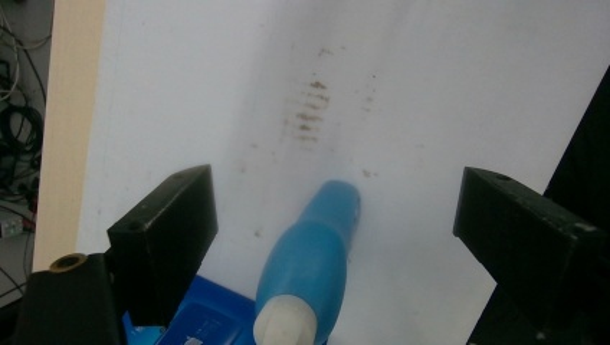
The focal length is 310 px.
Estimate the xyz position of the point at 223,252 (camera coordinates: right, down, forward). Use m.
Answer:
(-0.099, 0.096, 0.377)

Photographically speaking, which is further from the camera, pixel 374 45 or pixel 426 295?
pixel 426 295

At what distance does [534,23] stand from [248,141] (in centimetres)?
29.0

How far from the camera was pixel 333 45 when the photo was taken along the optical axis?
1.012 feet

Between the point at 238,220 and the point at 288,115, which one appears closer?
the point at 288,115

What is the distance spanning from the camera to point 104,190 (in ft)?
1.308

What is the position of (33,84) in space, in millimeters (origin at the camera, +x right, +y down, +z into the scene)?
(-1091, -357, 1245)

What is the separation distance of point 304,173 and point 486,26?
0.720 feet

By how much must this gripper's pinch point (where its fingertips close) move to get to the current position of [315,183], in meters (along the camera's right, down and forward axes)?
(0.002, 0.004, 0.224)

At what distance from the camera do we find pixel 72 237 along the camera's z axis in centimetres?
42.8

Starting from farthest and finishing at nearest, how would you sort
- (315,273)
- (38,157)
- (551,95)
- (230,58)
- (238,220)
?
(38,157) → (238,220) → (230,58) → (551,95) → (315,273)

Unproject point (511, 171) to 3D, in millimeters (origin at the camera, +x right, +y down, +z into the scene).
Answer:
(196, -1, 295)

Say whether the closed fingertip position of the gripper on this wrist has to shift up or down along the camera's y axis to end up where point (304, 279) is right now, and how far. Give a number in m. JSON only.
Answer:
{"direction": "down", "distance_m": 0.053}

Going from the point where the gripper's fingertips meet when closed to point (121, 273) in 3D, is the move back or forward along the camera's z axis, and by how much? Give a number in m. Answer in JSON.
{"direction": "back", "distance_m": 0.043}

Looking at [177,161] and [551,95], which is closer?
[551,95]

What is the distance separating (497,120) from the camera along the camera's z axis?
290 mm

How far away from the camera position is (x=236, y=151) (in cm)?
35.0

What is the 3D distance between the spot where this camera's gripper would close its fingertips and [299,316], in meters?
0.084

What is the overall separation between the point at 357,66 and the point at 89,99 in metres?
0.326

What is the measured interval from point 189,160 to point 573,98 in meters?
0.388

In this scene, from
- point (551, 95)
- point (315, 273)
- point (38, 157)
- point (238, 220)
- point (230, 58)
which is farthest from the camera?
point (38, 157)

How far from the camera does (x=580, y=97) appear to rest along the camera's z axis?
0.273m

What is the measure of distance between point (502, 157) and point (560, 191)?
0.061 meters

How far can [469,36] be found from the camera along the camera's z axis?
283 millimetres

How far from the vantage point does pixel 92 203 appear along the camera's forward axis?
0.407 m

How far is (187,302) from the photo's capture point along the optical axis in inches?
13.38

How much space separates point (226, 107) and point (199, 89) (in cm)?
3.7
